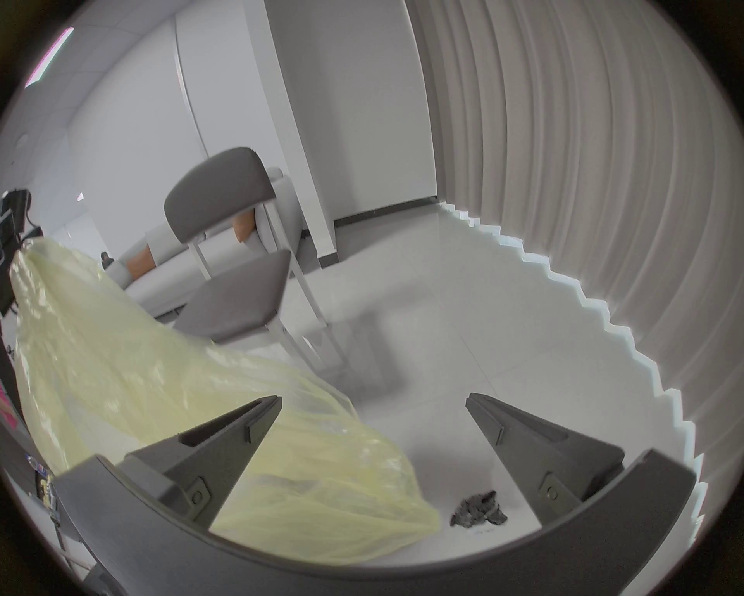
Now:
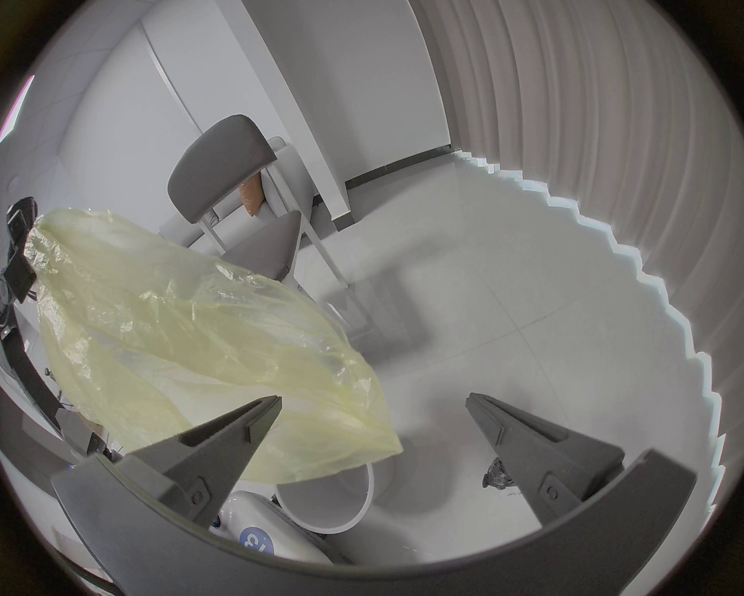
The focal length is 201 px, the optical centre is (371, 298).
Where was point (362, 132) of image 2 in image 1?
[356, 175]
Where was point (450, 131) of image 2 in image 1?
[437, 182]
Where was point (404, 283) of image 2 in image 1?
[381, 328]
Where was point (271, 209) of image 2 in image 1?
[260, 240]
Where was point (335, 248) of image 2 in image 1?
[317, 284]
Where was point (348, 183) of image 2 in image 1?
[336, 222]
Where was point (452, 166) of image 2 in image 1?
[436, 216]
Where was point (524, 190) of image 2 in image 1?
[501, 245]
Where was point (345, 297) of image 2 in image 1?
[321, 333]
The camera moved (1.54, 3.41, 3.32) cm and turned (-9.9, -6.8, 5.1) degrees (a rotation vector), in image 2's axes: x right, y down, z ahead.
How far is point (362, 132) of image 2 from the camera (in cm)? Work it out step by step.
Same point in image 1: (356, 175)
Lens distortion: too large to triangulate
Estimated depth ≈ 144.3 cm
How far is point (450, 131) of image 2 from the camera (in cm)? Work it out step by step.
Same point in image 1: (437, 182)
Lens distortion: too large to triangulate
Estimated depth ≈ 147.0 cm
